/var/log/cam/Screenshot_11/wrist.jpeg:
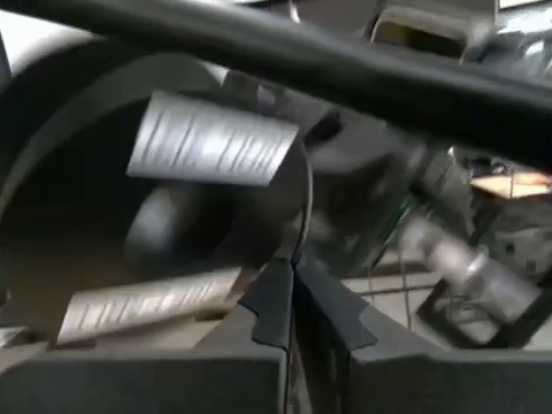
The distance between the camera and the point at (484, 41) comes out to 15 cm.
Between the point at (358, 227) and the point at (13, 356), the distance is 300 cm.
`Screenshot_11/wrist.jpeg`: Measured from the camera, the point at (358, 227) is 15 cm away.
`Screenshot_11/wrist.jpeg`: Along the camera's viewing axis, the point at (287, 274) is 9 cm out.
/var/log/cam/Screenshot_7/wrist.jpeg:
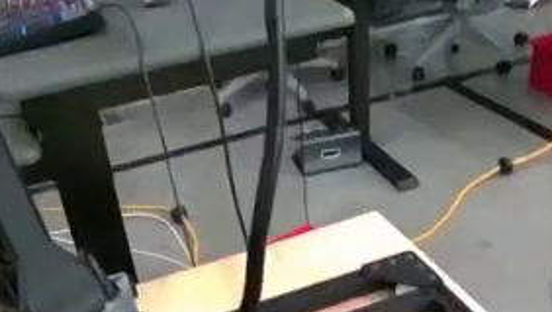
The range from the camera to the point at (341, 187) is 235 cm.
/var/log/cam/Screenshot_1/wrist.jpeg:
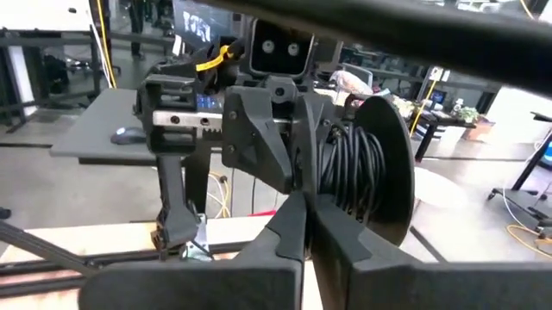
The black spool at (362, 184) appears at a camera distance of 13 cm.
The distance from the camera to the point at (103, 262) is 63 cm.
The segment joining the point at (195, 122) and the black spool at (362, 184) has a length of 13 cm.
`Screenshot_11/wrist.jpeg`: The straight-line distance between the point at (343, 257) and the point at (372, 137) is 5 cm.
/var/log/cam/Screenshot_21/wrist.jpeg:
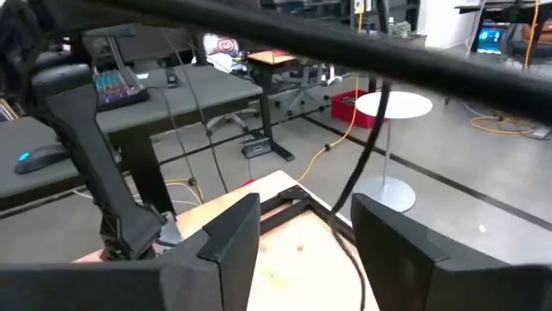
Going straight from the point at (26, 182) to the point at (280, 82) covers 302 cm.
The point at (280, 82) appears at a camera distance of 342 cm.
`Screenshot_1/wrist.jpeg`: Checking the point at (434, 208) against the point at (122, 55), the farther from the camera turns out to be the point at (122, 55).
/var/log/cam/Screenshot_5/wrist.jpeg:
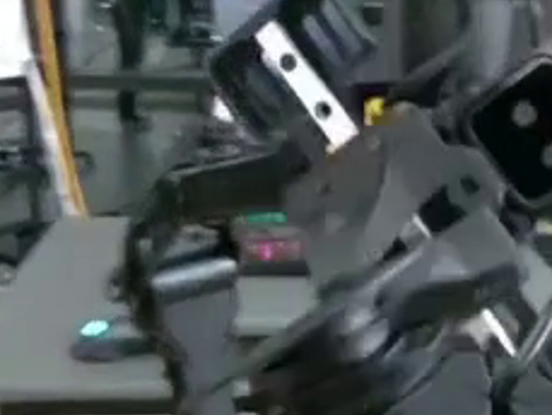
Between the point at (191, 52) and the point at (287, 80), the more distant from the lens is the point at (191, 52).
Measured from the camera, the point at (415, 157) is 25 cm away.
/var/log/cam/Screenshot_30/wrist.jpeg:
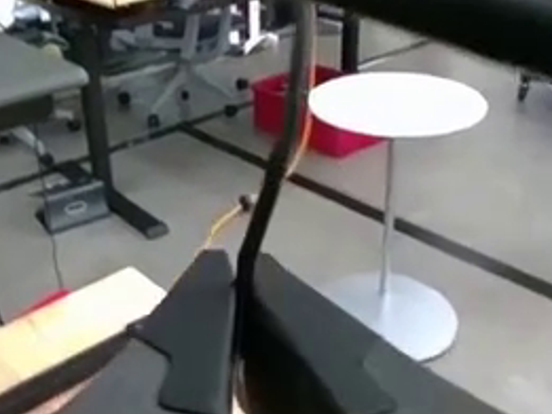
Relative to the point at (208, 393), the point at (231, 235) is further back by 229 cm.
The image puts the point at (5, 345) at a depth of 69 cm.
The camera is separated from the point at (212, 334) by 8 cm.
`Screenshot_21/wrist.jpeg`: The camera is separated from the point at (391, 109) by 147 cm.
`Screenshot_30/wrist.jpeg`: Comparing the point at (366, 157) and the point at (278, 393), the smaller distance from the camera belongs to the point at (278, 393).
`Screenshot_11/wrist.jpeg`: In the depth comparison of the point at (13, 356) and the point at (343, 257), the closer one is the point at (343, 257).
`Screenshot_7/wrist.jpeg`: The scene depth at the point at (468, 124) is 269 cm.
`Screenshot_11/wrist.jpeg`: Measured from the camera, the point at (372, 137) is 14 cm away.
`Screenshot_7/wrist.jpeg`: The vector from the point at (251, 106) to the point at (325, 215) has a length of 95 cm.
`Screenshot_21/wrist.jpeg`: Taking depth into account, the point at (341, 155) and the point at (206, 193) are 112 cm apart.
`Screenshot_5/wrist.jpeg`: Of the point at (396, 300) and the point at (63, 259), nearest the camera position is the point at (396, 300).
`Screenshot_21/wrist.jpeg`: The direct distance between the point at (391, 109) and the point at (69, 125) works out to 142 cm.
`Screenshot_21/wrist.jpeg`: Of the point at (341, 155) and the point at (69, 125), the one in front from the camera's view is the point at (69, 125).
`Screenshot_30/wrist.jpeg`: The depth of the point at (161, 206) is 252 cm.
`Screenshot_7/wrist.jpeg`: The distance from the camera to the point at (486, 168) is 238 cm.
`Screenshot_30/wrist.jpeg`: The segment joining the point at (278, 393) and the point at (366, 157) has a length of 282 cm.
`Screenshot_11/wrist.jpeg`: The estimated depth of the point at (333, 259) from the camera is 15 cm.
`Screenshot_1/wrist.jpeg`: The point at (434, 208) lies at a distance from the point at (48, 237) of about 284 cm.
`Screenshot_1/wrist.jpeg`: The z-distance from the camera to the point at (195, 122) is 20 cm.
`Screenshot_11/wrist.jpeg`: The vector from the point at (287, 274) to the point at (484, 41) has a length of 13 cm.
